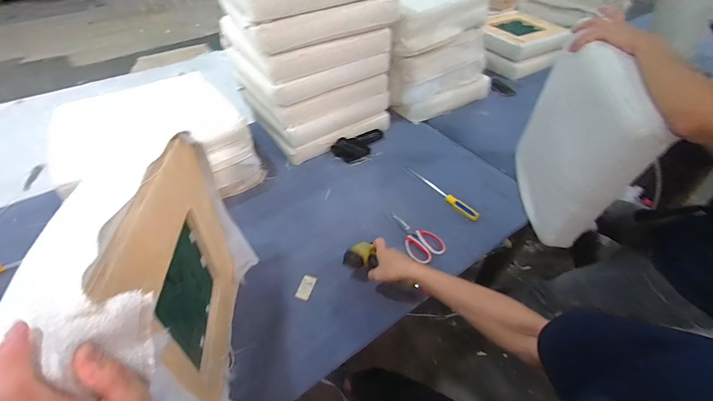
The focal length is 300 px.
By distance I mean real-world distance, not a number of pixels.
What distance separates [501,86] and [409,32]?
2.278ft

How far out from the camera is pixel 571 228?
0.79 meters

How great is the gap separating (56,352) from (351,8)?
2.982 ft

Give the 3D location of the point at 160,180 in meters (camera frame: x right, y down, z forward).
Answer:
(-0.274, -0.028, 0.422)

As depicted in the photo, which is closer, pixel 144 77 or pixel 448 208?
pixel 448 208

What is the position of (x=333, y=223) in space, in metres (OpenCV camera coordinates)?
(-0.072, 0.071, 0.937)

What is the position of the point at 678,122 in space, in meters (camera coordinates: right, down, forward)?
(0.533, -0.130, 0.499)

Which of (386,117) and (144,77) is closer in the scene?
(386,117)

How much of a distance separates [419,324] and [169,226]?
4.178 ft

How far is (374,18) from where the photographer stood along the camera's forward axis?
893mm

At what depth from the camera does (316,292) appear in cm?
75.3

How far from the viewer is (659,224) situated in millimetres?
771

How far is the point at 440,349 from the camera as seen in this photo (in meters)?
1.38

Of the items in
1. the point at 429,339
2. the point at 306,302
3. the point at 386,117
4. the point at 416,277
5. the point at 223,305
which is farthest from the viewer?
the point at 429,339

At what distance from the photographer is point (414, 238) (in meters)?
0.86

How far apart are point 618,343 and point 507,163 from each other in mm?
855

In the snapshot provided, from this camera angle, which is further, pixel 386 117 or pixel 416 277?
pixel 386 117

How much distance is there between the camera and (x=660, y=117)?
1.758 feet

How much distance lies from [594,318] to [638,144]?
38.7cm

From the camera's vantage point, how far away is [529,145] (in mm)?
1002

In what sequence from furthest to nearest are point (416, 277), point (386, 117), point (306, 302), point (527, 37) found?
point (527, 37) > point (386, 117) > point (306, 302) > point (416, 277)

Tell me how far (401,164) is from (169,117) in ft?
2.34

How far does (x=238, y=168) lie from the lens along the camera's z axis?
88.4 cm
